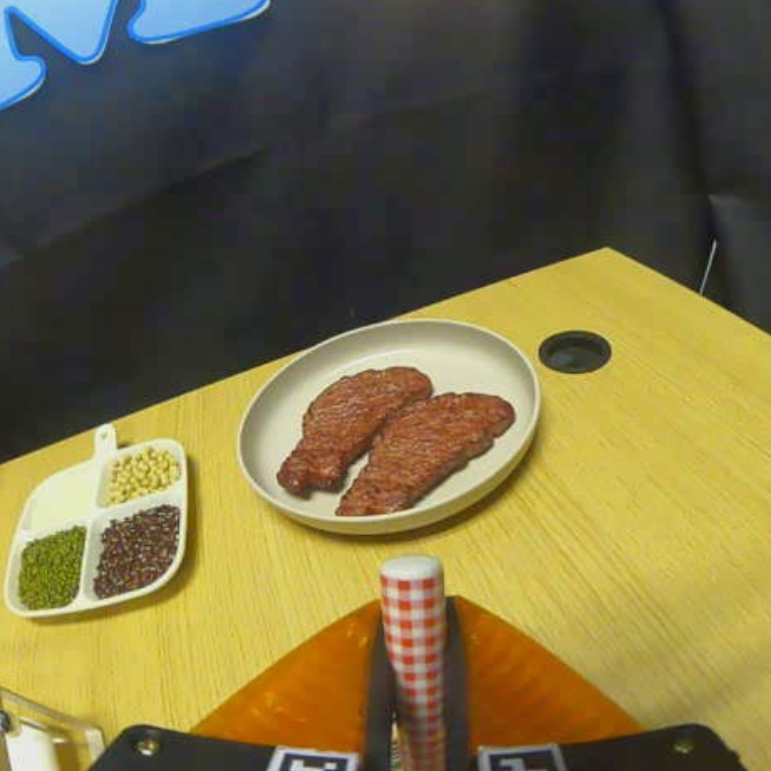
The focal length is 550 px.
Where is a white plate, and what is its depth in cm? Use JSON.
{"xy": [460, 354], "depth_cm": 39.1}
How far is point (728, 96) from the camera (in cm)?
51.9
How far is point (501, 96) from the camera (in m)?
0.555
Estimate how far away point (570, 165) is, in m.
0.623
